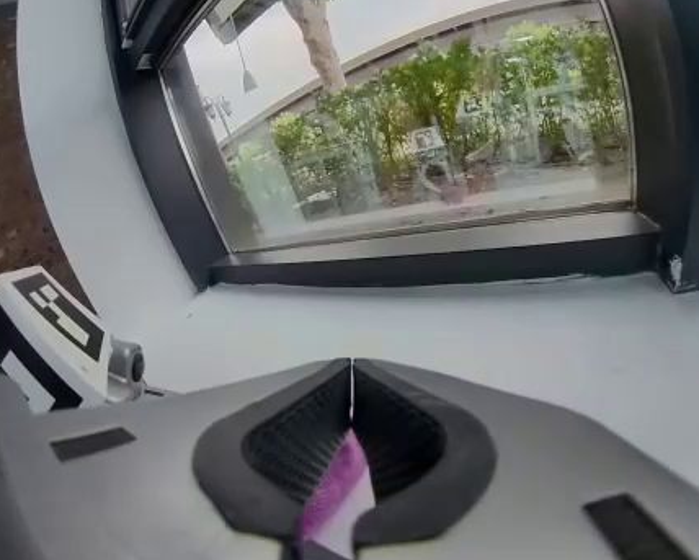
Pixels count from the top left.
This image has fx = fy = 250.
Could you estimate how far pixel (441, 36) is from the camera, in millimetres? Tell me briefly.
From where the picture was taken, pixel (441, 36) is about 218 millimetres away.
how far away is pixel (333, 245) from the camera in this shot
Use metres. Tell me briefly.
In this image, the depth of pixel (333, 245) is roughly 0.447 metres.
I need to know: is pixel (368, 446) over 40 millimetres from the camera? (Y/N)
Y
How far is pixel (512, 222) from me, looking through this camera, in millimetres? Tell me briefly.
From the lens, pixel (512, 222) is about 298 millimetres away.
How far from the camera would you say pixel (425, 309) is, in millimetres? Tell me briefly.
Along the camera's viewing axis, pixel (425, 309) is 302 millimetres out.
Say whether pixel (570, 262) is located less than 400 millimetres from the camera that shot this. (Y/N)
Y
